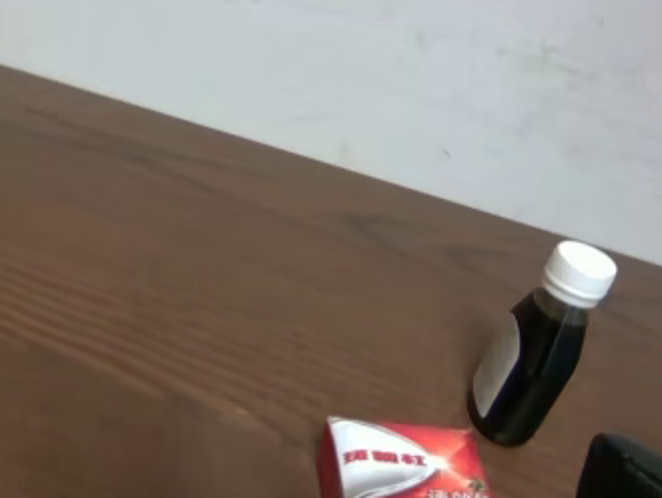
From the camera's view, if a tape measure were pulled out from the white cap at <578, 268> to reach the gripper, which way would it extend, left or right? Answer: left
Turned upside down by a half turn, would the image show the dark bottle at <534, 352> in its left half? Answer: yes
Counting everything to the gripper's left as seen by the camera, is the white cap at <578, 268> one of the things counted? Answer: no
